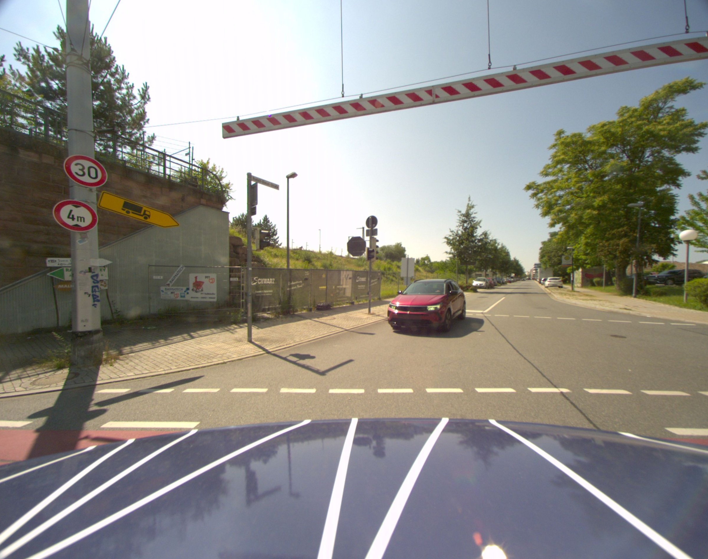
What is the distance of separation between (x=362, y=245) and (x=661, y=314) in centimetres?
1259

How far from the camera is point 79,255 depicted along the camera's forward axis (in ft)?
28.3

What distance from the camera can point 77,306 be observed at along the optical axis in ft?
28.0

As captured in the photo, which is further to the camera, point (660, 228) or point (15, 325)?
point (660, 228)

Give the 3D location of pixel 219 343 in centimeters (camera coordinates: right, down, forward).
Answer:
(-364, 174, 722)

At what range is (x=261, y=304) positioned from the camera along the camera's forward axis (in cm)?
1030

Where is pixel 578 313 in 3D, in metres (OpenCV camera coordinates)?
(10.20, 1.57, 12.07)

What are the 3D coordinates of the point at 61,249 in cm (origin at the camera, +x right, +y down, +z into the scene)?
(-906, -91, 837)

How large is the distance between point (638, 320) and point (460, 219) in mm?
21675

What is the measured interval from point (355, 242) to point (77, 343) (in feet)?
31.3

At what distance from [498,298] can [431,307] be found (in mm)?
15774

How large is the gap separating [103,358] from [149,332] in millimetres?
2631

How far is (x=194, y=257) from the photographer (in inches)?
466

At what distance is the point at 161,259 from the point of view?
421 inches

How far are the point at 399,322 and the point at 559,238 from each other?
69.6ft

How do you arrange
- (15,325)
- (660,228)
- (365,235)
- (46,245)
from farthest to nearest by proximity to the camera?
(660,228) → (365,235) → (46,245) → (15,325)

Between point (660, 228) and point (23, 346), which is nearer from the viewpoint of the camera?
point (23, 346)

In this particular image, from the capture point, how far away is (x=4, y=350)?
638cm

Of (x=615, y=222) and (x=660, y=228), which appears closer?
(x=660, y=228)

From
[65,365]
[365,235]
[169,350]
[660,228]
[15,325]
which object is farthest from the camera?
[660,228]

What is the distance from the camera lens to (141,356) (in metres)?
6.14

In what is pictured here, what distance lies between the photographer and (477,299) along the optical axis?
20470 mm

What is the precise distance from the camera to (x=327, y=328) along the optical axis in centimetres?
940
